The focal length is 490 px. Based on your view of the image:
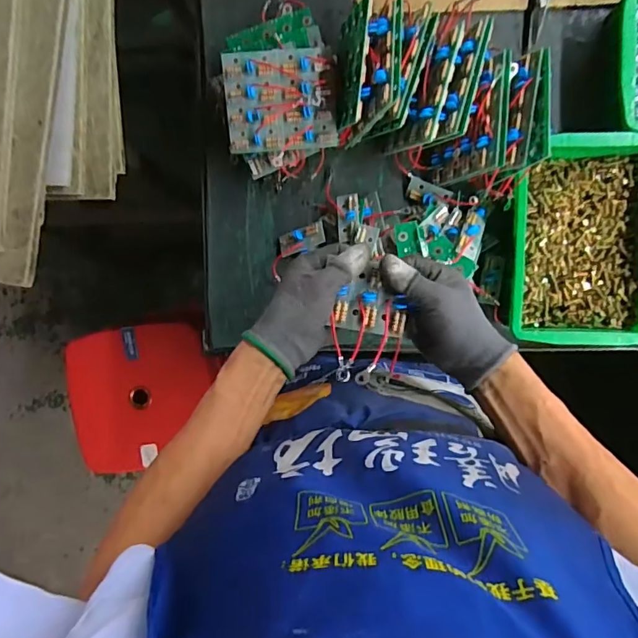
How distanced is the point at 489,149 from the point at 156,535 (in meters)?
0.522

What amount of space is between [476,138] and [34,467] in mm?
1621

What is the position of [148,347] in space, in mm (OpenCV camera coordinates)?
(-339, 58, 981)

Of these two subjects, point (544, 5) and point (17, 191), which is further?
point (544, 5)

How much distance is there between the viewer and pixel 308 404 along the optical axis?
0.470 meters

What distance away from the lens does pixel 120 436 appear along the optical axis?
3.249 feet

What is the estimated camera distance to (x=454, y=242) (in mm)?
640

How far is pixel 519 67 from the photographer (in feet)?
1.899

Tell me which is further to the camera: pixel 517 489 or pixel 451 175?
pixel 451 175

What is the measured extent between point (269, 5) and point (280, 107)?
0.538 ft

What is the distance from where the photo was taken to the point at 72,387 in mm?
978

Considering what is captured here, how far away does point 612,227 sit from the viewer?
2.063 feet

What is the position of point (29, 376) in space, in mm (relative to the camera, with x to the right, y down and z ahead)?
(-914, 181, 1550)

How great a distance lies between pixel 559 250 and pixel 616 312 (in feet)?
0.345

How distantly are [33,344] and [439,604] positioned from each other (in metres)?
1.646

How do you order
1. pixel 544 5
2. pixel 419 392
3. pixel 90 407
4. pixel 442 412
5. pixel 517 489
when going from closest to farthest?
1. pixel 517 489
2. pixel 442 412
3. pixel 419 392
4. pixel 544 5
5. pixel 90 407

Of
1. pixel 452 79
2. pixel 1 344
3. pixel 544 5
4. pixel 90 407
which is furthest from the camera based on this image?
pixel 1 344

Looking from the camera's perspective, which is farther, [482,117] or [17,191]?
[482,117]

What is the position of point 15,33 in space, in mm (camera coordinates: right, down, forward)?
(-288, -271, 471)

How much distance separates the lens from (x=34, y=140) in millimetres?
484

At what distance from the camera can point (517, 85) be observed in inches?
22.67

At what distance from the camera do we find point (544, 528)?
288 mm

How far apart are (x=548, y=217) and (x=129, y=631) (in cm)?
62.0
